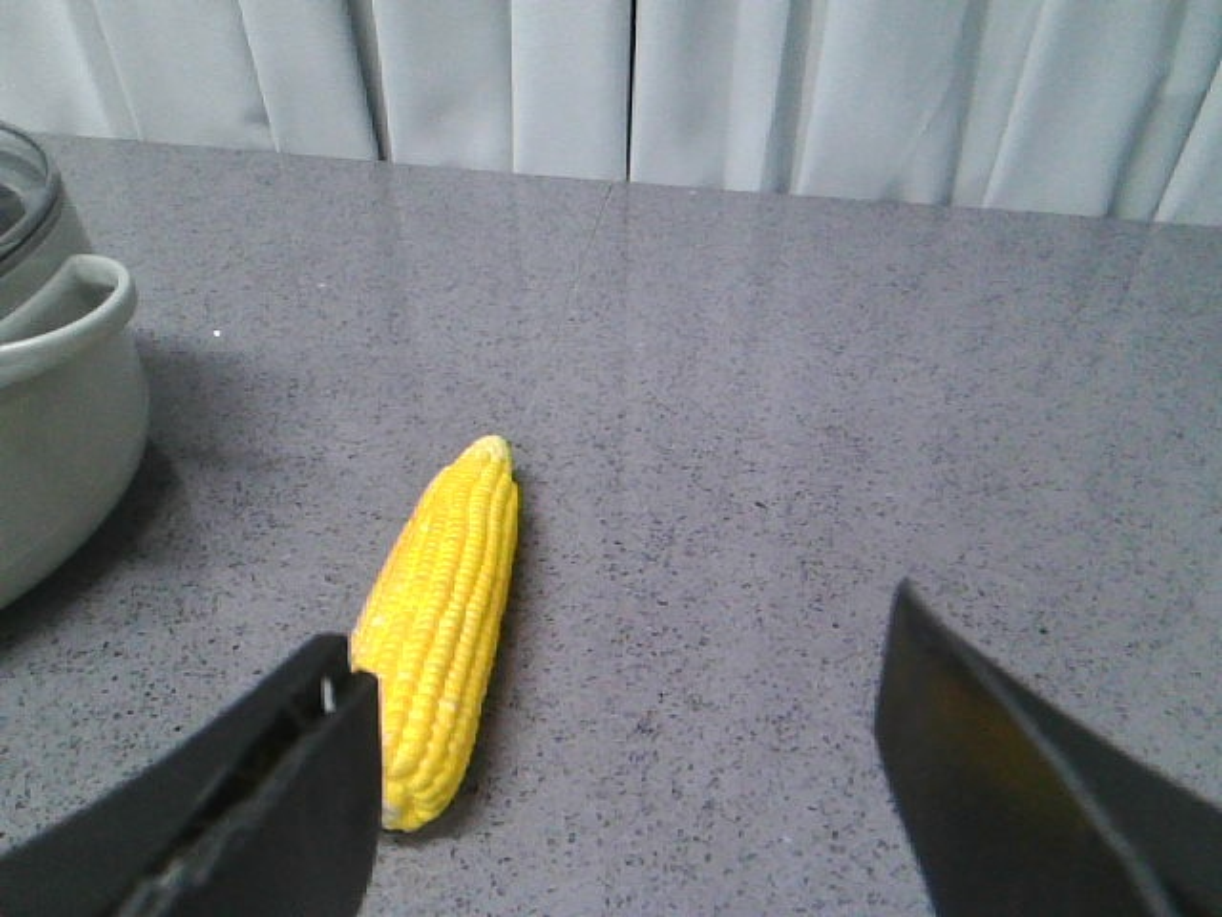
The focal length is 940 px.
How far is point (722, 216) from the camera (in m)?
0.68
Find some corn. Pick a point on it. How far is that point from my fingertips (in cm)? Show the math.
Where the fingertips would meet: pixel (629, 694), depth ≈ 11.7 cm
Corn: pixel (426, 631), depth ≈ 31.5 cm
Forward = object depth - fingertip depth = 31.5 - 11.7 = 19.8 cm
Right of the fingertips ≈ -6.3 cm
Down from the fingertips ≈ 3.3 cm
Straight-line distance = sqrt(forward^2 + right^2 + down^2) = sqrt(19.8^2 + (-6.3)^2 + 3.3^2) = 21.0 cm
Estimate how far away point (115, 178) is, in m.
0.71
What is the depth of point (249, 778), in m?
0.08
